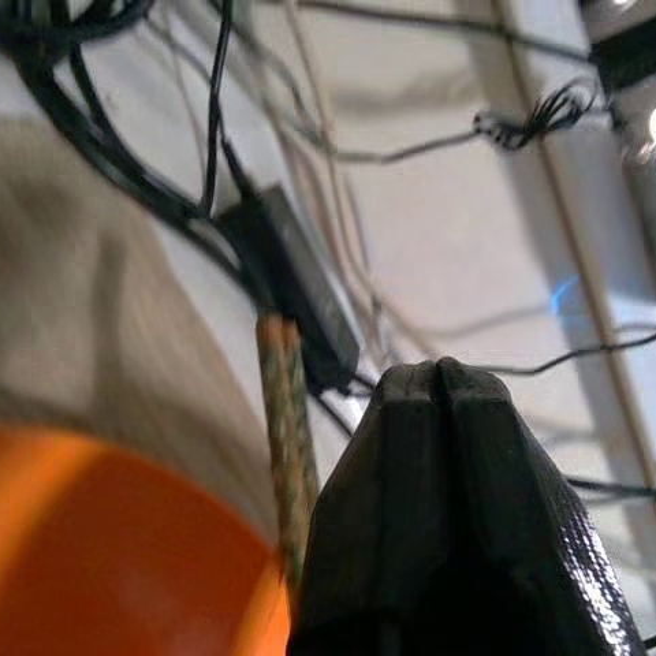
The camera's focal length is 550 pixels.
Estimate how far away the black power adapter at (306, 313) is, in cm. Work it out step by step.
True size: about 14.1 cm
Endpoints: (244, 196), (346, 388)
Apparent size = sqrt((346 - 244)^2 + (388 - 196)^2) = 217 px
Depth = focal length * true size / apparent size = 550 * 14.1 / 217 = 35.7 cm
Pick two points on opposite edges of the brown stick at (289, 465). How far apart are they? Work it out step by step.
True size: about 1.2 cm
Endpoints: (271, 468), (314, 463)
Apparent size = sqrt((314 - 271)^2 + (468 - 463)^2) = 43 px
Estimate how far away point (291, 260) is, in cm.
34.1
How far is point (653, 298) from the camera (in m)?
0.372
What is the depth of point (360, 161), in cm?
38.2
